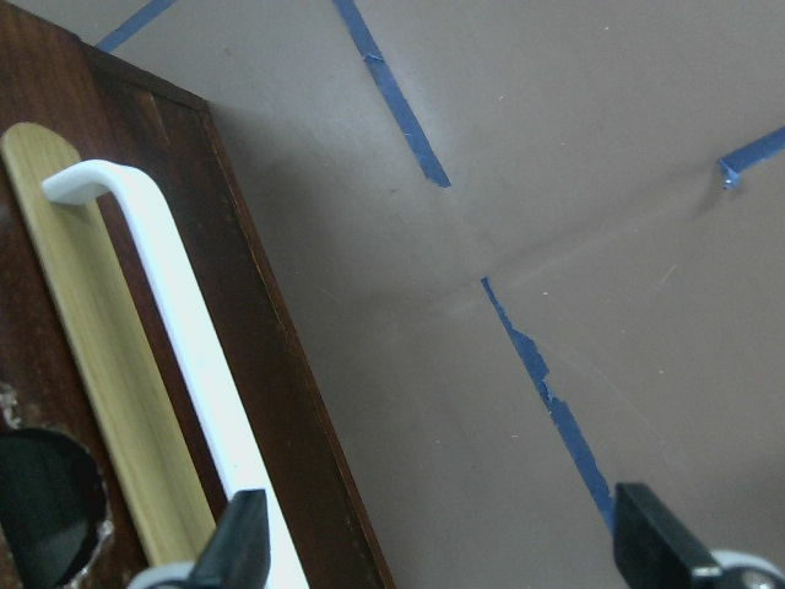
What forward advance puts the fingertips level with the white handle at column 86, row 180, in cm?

About 1.9 cm

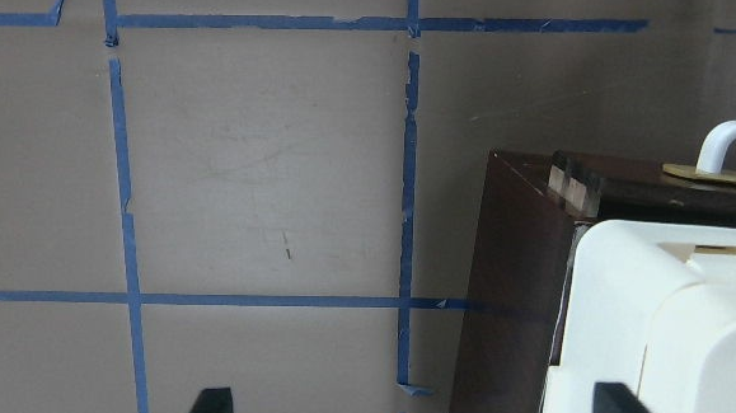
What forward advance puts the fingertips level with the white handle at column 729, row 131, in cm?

About 19.6 cm

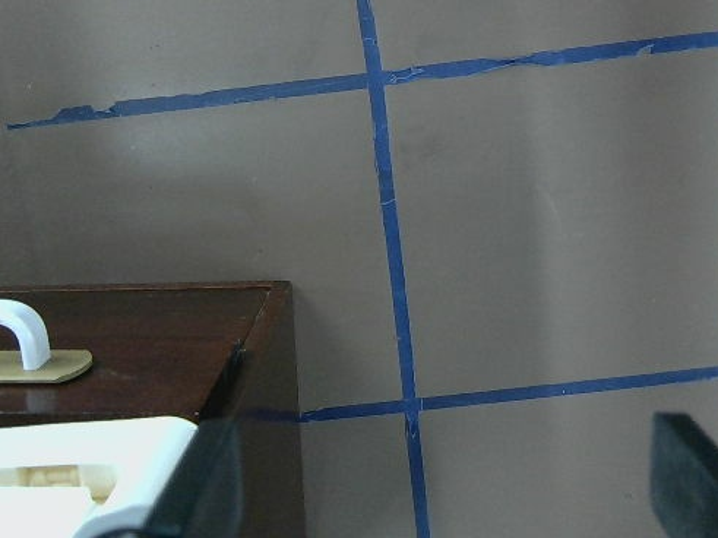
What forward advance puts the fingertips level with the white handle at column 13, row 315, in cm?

About 14.7 cm

